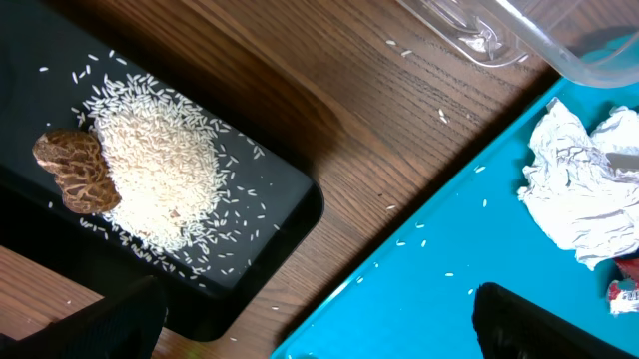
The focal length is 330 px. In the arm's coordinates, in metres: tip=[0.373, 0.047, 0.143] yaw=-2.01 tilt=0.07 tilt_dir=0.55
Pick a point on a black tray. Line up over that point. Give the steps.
Black tray: at (43, 41)
Going straight down, the gripper lands at: (332, 143)
Gap right in the image ≈ -0.194 m
Gap up in the image ≈ 0.066 m
Image right, in the arm's axes = (cos(yaw), sin(yaw)) = (cos(-2.01), sin(-2.01)) = (-0.425, -0.905)
Image up, in the arm's axes = (-sin(yaw), cos(yaw)) = (0.905, -0.425)
Move = gap right × image right + gap up × image up = -0.194 × (-0.425, -0.905) + 0.066 × (0.905, -0.425) = (0.142, 0.148) m
Target = tip + move = (0.373, 0.047) + (0.142, 0.148) = (0.515, 0.195) m
Distance to move = √(0.142² + 0.148²) = 0.205 m
Lined up to begin with (within 0.02 m)? 0.205 ≥ 0.02, so no
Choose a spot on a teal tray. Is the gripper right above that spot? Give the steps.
Teal tray: at (395, 313)
Going straight down, the gripper lands at: (332, 143)
Gap right in the image ≈ 0.062 m
Gap up in the image ≈ -0.158 m
Image right, in the arm's axes = (cos(yaw), sin(yaw)) = (cos(-2.01), sin(-2.01)) = (-0.425, -0.905)
Image up, in the arm's axes = (-sin(yaw), cos(yaw)) = (0.905, -0.425)
Move = gap right × image right + gap up × image up = 0.062 × (-0.425, -0.905) + (-0.158) × (0.905, -0.425) = (-0.169, 0.011) m
Target = tip + move = (0.373, 0.047) + (-0.169, 0.011) = (0.204, 0.058) m
Distance to move = √((-0.169)² + 0.011²) = 0.169 m
Lined up (within 0.02 m)? 0.169 ≥ 0.02, so no
